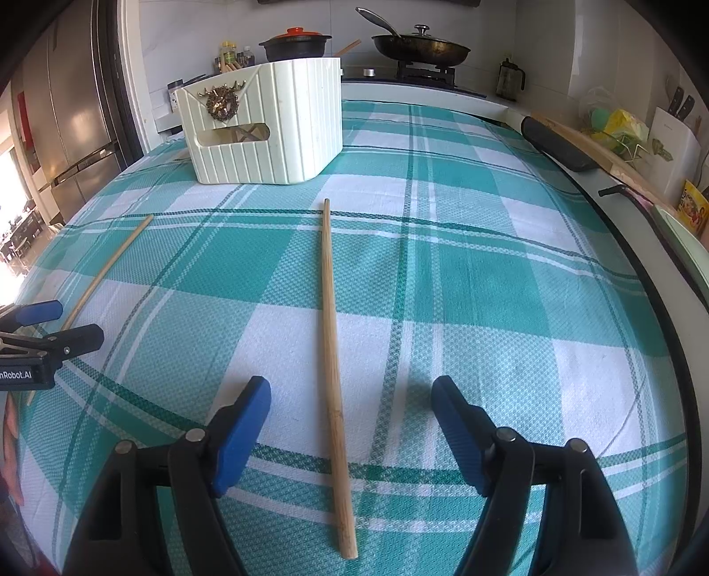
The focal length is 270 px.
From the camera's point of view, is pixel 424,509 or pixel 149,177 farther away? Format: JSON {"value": "pixel 149,177"}
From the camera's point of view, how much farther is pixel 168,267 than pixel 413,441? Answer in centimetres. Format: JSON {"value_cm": 7.0}
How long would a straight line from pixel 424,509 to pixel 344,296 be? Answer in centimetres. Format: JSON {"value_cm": 11.7}
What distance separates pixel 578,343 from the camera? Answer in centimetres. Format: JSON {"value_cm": 12.7}
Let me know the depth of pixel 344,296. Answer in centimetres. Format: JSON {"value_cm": 15.4}
